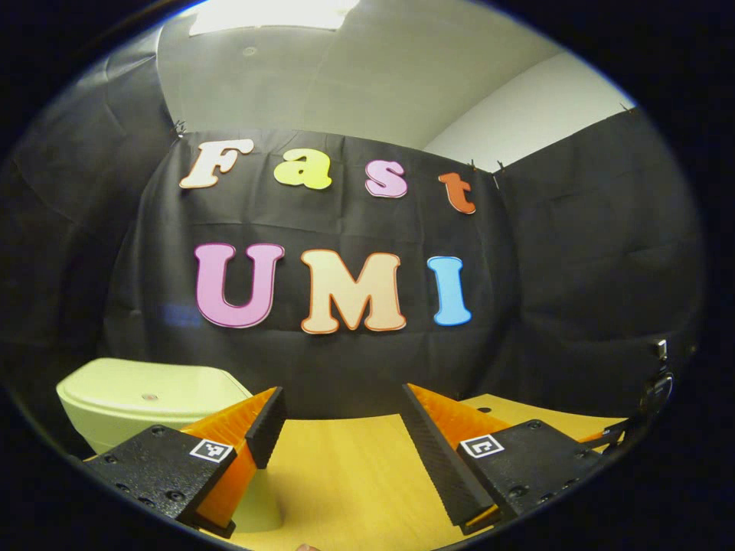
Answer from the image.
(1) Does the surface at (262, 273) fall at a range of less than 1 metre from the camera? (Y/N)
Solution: Y
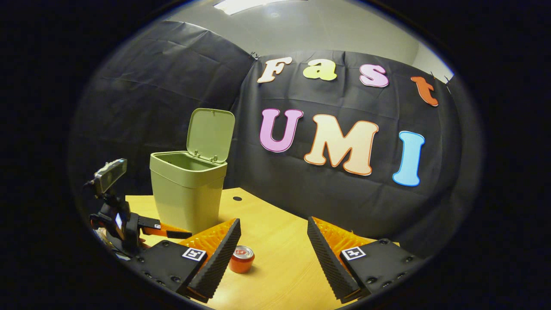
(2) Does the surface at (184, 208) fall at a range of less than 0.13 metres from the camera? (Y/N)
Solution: N
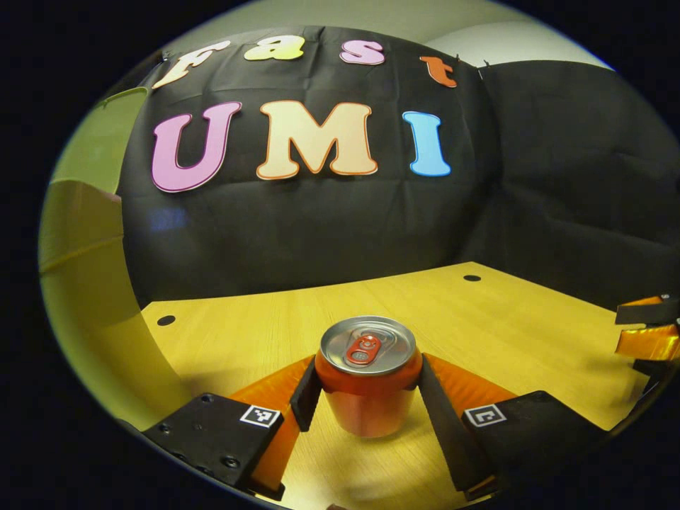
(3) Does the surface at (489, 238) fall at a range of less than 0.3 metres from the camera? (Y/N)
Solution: N
